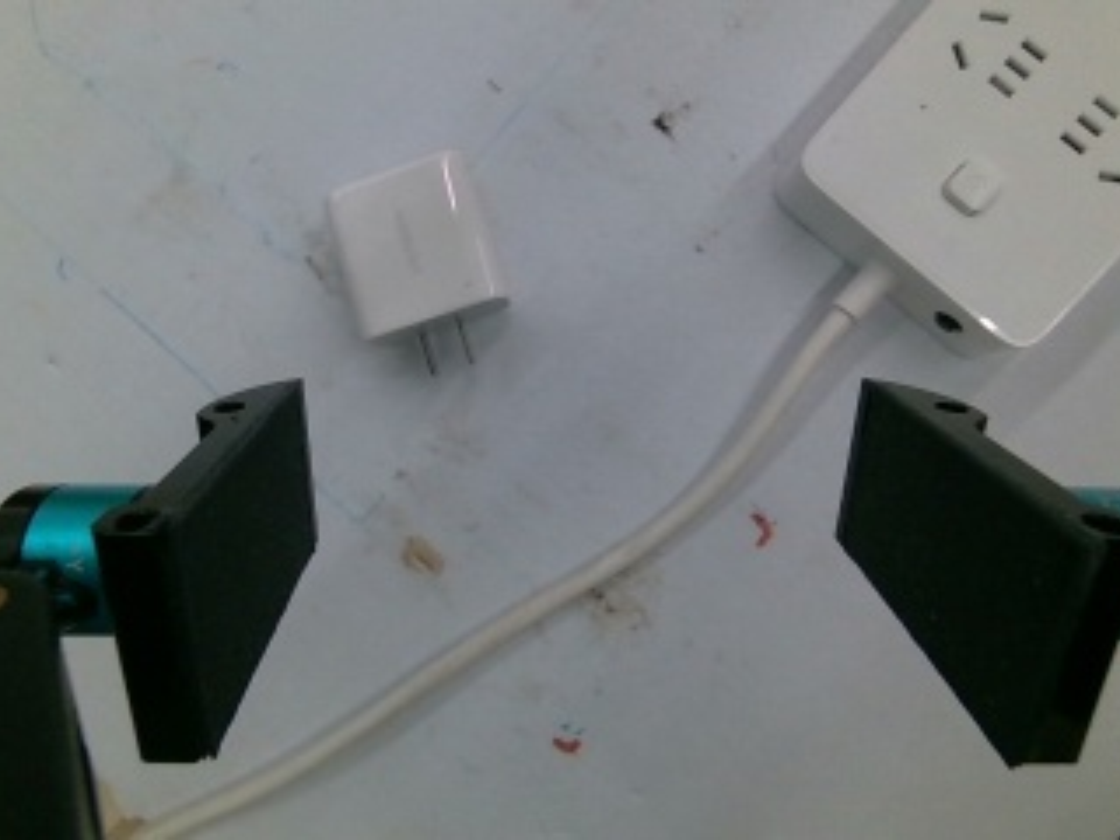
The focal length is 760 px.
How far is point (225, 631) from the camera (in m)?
0.082
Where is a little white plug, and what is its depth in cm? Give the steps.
Position in the image: (414, 250)
Edges: (347, 290), (488, 247)
Apparent size = √((488 - 347)² + (290 - 247)²) = 147 px
True size ≈ 4.5 cm
Depth = focal length · true size / apparent size = 760 · 4.5 / 147 = 23.3 cm
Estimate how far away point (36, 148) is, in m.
0.270
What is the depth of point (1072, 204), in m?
0.207
